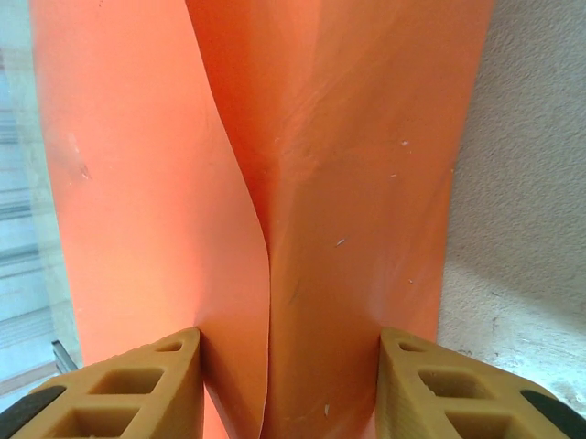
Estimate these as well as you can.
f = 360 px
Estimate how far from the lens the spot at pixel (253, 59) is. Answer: ~6.9 centimetres.
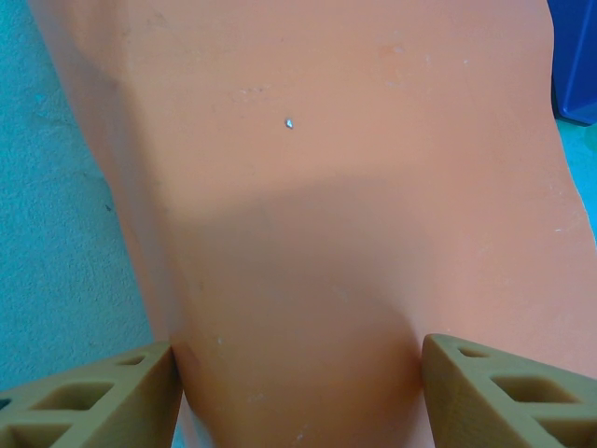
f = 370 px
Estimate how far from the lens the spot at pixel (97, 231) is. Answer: ~11.7 centimetres.
